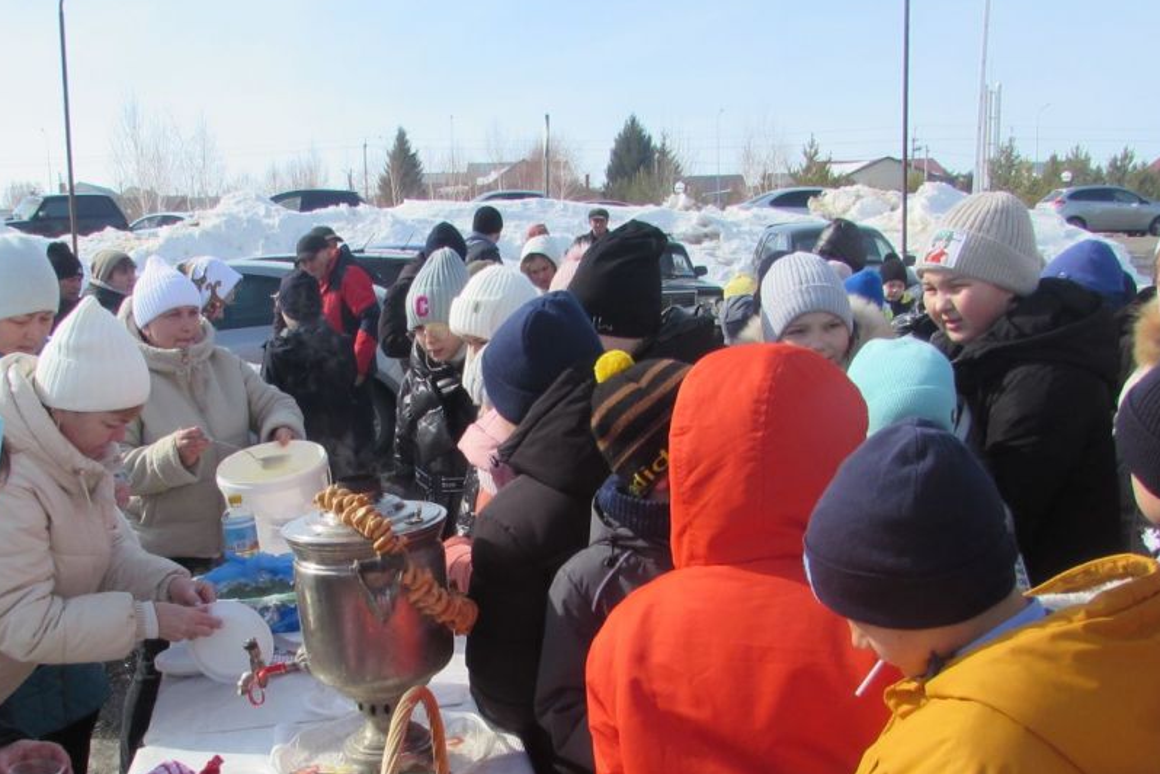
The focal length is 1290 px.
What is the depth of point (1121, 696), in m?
1.177
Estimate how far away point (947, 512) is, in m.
1.264
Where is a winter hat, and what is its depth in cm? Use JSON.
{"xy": [910, 534], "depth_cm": 126.6}
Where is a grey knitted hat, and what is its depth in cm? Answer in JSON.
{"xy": [987, 243], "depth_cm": 263.2}
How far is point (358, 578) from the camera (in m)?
1.807
